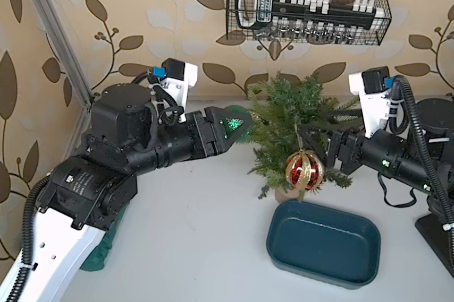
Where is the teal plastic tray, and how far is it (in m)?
(324, 243), 0.928 m
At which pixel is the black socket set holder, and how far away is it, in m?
(309, 14), 0.852 m
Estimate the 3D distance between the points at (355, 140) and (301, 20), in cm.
44.9
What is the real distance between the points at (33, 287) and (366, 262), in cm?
70.6
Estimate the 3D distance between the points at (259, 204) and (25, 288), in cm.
62.7
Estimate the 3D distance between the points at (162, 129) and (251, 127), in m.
0.135
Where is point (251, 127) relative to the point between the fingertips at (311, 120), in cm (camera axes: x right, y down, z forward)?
-9.6, 1.1, -3.5
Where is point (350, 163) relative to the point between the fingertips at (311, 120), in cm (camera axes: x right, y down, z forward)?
4.1, 6.2, -8.0
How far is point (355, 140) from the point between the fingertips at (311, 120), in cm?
11.4
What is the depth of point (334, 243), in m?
0.934
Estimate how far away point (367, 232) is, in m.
0.902
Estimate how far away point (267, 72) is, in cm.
120.0
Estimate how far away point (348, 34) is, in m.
0.893
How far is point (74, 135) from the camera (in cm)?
121.8
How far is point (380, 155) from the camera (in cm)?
53.1
